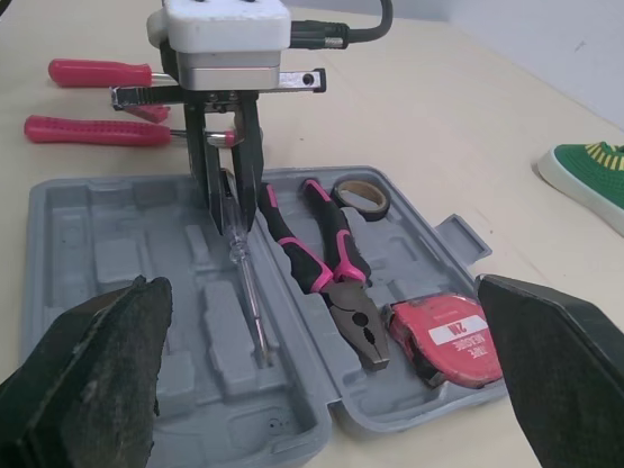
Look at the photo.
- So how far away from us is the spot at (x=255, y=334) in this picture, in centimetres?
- 21.0 centimetres
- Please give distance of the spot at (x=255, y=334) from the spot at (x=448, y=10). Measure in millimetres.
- 846 millimetres
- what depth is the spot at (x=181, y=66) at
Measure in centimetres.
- 17.2 centimetres
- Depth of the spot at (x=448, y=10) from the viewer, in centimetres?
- 85.3 centimetres
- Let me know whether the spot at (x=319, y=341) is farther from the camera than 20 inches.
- no
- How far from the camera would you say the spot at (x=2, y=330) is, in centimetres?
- 19.2 centimetres
